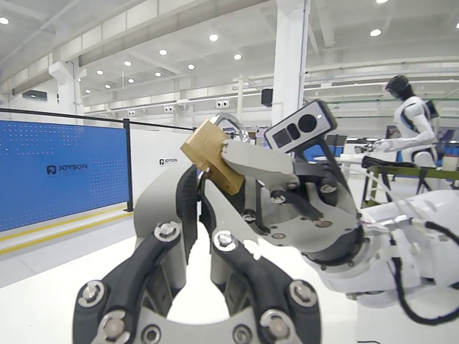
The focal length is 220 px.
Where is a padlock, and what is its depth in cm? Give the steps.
Position in the image: (213, 156)
Opposite edges: (193, 133), (244, 180)
Apparent size = √((244 − 193)² + (180 − 133)²) = 69 px
Physical size ≈ 4.5 cm
Depth = focal length × physical size / apparent size = 220 × 4.5 / 69 = 14.3 cm
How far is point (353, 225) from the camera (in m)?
0.165
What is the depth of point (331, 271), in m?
0.213
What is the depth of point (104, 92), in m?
7.409
